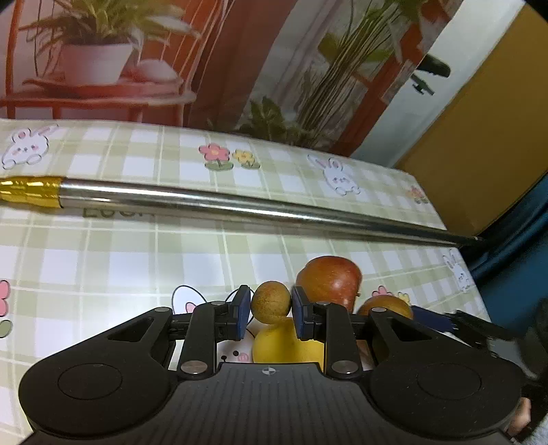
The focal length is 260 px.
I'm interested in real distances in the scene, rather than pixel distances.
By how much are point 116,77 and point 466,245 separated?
0.83 meters

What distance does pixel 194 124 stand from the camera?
0.51 meters

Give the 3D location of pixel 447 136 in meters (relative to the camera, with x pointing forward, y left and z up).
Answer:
(0.490, -0.432, 0.231)

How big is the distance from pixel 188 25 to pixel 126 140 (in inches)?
9.90

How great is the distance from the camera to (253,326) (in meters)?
0.20

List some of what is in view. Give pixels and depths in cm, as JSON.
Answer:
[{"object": "long metal rod", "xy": [240, 205], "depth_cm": 23.9}, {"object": "yellow lemon", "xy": [286, 344], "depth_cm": 15.3}, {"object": "red apple", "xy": [329, 279], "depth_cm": 19.7}, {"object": "small round brown fruit", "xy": [271, 302], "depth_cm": 13.8}]

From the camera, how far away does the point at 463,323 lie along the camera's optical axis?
0.20 m

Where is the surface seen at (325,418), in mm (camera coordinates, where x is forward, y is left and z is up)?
(40, -11, -38)

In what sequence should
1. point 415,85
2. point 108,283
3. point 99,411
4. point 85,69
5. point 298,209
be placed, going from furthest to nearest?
point 415,85 → point 85,69 → point 298,209 → point 108,283 → point 99,411

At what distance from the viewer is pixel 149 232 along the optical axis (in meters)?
0.21

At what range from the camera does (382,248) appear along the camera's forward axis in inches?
13.34

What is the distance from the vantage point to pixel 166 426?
0.04 metres

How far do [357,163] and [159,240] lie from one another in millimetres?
401

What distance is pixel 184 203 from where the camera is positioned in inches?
8.59

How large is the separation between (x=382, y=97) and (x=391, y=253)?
47.9 centimetres

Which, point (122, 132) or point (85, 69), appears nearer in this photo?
point (122, 132)

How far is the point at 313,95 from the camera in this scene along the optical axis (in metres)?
0.53
